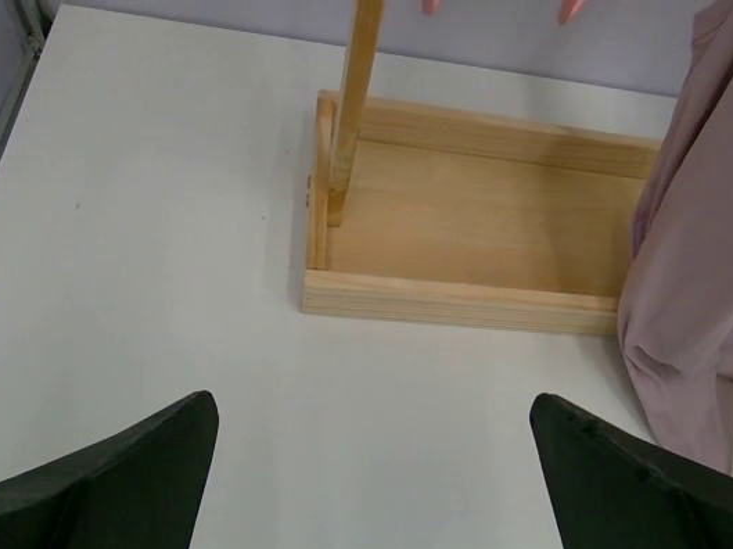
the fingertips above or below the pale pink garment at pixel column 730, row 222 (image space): Below.
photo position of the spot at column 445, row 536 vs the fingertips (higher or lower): Lower.
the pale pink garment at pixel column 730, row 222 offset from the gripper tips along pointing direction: 23.2 cm.
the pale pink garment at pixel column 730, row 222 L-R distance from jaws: Right 24.9 cm.
